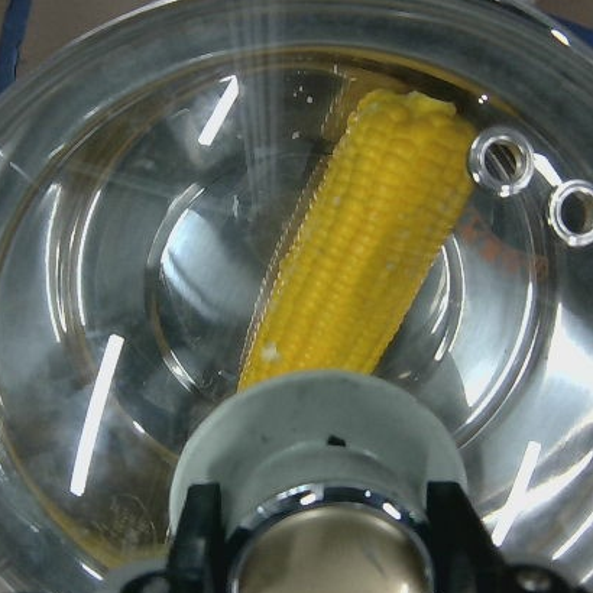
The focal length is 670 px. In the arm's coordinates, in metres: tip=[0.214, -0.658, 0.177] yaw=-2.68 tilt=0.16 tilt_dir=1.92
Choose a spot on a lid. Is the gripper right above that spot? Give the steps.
Lid: pixel (86, 249)
Spot straight below the gripper: (322, 519)
Error right in the image ≈ -0.087 m
Error up in the image ≈ 0.041 m
Image right, in the arm's axes = (cos(yaw), sin(yaw)) = (cos(-2.68), sin(-2.68)) = (-0.895, -0.445)
Image up, in the arm's axes = (-sin(yaw), cos(yaw)) = (0.445, -0.895)
Move = error right × image right + error up × image up = -0.087 × (-0.895, -0.445) + 0.041 × (0.445, -0.895) = (0.096, 0.002) m
New position = tip + move = (0.214, -0.658) + (0.096, 0.002) = (0.310, -0.656) m
Distance to move = √(0.096² + 0.002²) = 0.096 m
Lined up (within 0.02 m)? 0.096 ≥ 0.02, so no
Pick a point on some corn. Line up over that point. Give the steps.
Corn: pixel (388, 201)
Spot straight below the gripper: (322, 519)
Error right in the image ≈ 0.025 m
Error up in the image ≈ 0.064 m
Image right, in the arm's axes = (cos(yaw), sin(yaw)) = (cos(-2.68), sin(-2.68)) = (-0.895, -0.445)
Image up, in the arm's axes = (-sin(yaw), cos(yaw)) = (0.445, -0.895)
Move = error right × image right + error up × image up = 0.025 × (-0.895, -0.445) + 0.064 × (0.445, -0.895) = (0.006, -0.068) m
New position = tip + move = (0.214, -0.658) + (0.006, -0.068) = (0.220, -0.726) m
Distance to move = √(0.006² + (-0.068)²) = 0.068 m
Lined up before the move (within 0.02 m)? 0.068 ≥ 0.02, so no
